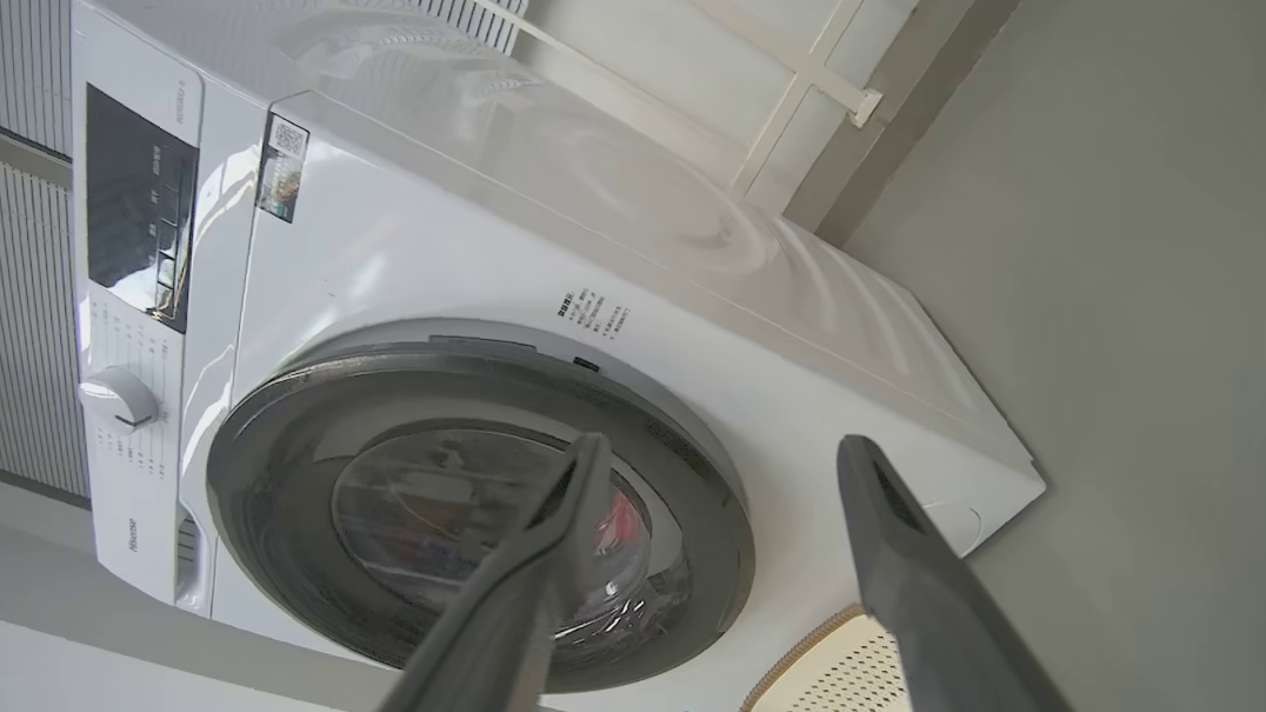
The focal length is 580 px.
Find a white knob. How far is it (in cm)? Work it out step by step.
Pixel: (121, 398)
Endpoints: (93, 374), (143, 424)
Size in pixels = sqrt((143 - 93)^2 + (424 - 374)^2) = 71 px
True size ≈ 5.6 cm
Distance = focal length * true size / size in pixels = 580 * 5.6 / 71 = 45.7 cm
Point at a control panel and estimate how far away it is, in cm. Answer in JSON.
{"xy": [141, 207], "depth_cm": 38.1}
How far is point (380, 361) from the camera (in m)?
0.394
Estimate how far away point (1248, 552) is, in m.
0.398
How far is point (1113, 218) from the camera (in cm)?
61.6
